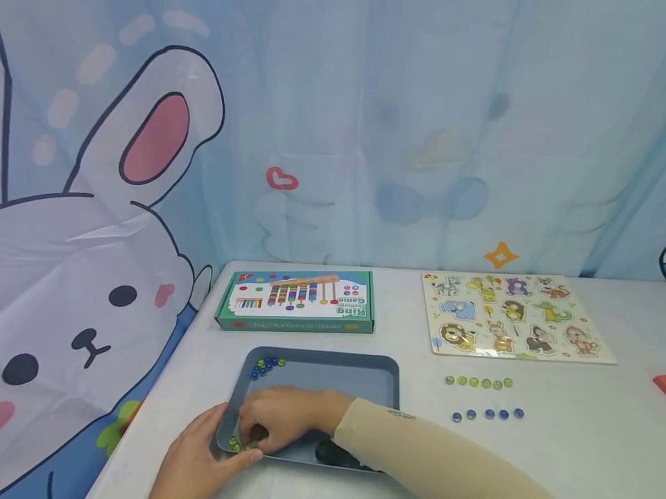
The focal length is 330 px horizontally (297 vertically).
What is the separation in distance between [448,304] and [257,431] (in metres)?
0.441

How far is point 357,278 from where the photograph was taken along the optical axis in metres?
0.717

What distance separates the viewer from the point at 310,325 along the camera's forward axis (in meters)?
0.653

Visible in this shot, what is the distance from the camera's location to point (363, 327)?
2.111ft

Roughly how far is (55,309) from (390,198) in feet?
1.890

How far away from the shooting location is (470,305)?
2.252ft

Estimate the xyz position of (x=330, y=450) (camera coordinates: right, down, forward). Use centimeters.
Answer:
(-0.3, 31.3, 46.6)

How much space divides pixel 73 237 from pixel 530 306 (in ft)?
2.600

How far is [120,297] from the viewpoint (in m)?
0.516

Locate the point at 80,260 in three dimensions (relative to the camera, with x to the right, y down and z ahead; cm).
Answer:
(-35.9, 1.8, 46.0)

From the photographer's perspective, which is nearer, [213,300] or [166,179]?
[166,179]

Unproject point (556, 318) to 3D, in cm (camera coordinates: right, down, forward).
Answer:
(42.6, 14.6, 64.7)

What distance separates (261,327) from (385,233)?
34.0cm

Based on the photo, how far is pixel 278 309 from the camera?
0.665 meters

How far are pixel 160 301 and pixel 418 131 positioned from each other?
0.557 metres

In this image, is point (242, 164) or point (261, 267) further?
point (261, 267)

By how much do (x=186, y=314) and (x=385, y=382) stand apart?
0.422 m

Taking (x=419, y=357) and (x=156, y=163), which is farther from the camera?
(x=419, y=357)

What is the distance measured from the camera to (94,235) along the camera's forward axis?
0.464 metres

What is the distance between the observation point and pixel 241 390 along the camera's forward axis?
1.868 feet

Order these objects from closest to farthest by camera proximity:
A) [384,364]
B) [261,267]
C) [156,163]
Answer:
[156,163]
[384,364]
[261,267]

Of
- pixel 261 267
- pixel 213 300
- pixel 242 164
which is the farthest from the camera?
pixel 261 267

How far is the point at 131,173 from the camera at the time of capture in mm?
475
